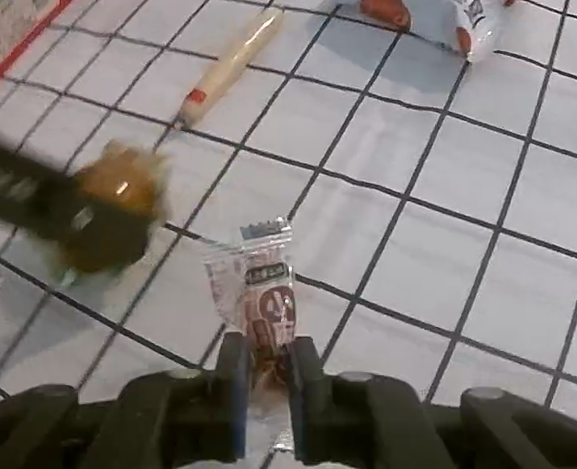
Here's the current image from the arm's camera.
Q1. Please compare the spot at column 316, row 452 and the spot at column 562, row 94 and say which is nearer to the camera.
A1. The spot at column 316, row 452

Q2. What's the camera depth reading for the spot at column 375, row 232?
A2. About 22.2 cm

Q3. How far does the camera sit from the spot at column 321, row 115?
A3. About 25.7 cm

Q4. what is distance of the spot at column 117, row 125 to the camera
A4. About 27.6 cm

